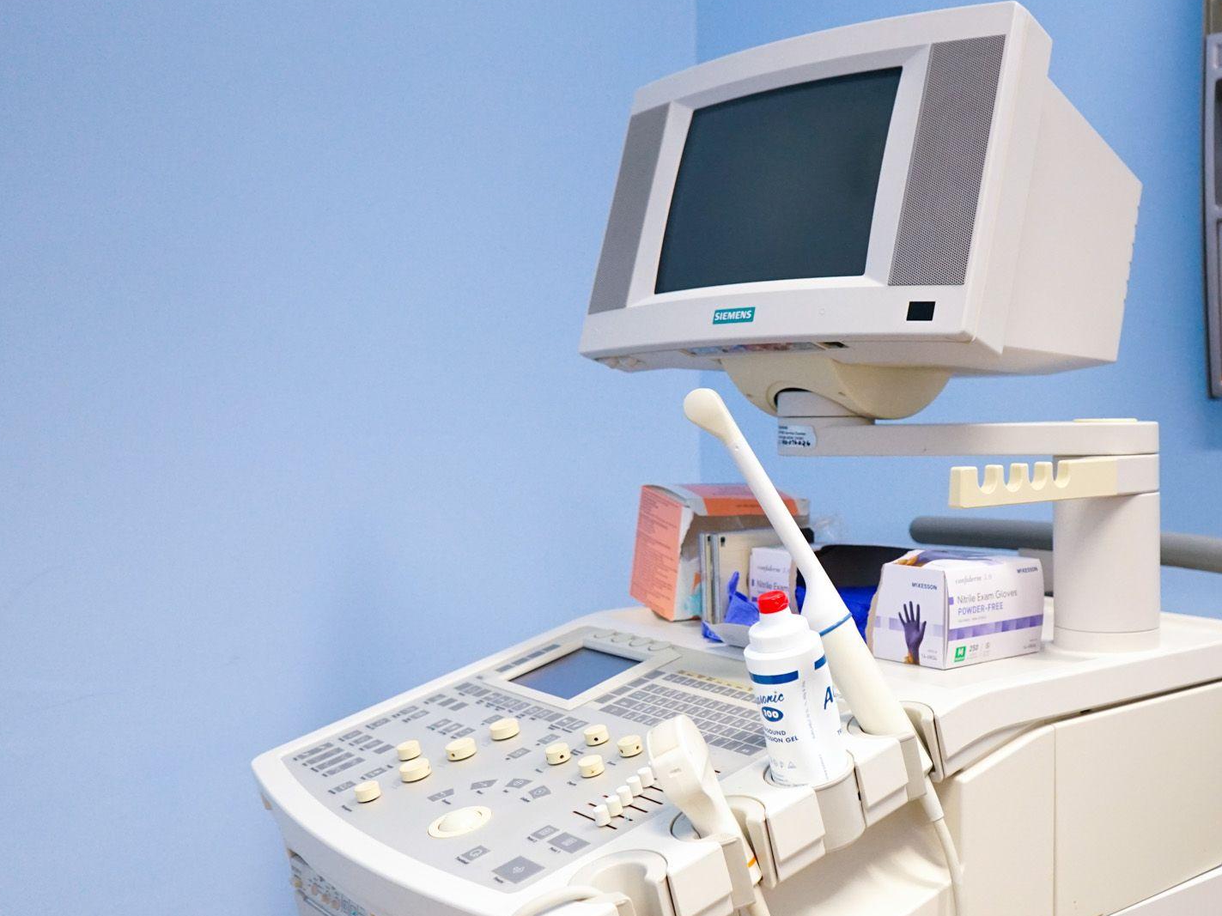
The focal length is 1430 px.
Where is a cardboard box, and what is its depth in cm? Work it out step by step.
Location: (680, 542)
Edges: (629, 593), (745, 487)
Size in pixels = √((745 − 629)² + (593 − 487)²) = 157 px
True size ≈ 17.4 cm
Distance = focal length × true size ÷ size in pixels = 1430 × 17.4 ÷ 157 = 158.5 cm
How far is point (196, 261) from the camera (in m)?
1.762
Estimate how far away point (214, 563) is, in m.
1.778
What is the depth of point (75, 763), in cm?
165.3
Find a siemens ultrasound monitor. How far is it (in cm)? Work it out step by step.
Location: (865, 214)
Edges: (601, 251), (1139, 188)
Size in pixels = √((1139 − 601)² + (251 − 188)²) = 542 px
True size ≈ 50.3 cm
Distance = focal length × true size ÷ size in pixels = 1430 × 50.3 ÷ 542 = 132.7 cm
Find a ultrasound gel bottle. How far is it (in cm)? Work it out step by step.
Location: (794, 695)
Edges: (768, 591), (816, 783)
Size in pixels = √((816 − 768)² + (783 − 591)²) = 198 px
True size ≈ 15.1 cm
Distance = focal length × true size ÷ size in pixels = 1430 × 15.1 ÷ 198 = 109.1 cm
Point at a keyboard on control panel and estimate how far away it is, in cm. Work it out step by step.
Location: (527, 759)
Edges: (326, 804), (752, 702)
Size in pixels = √((752 − 326)² + (804 − 702)²) = 438 px
True size ≈ 38.5 cm
Distance = focal length × true size ÷ size in pixels = 1430 × 38.5 ÷ 438 = 125.7 cm
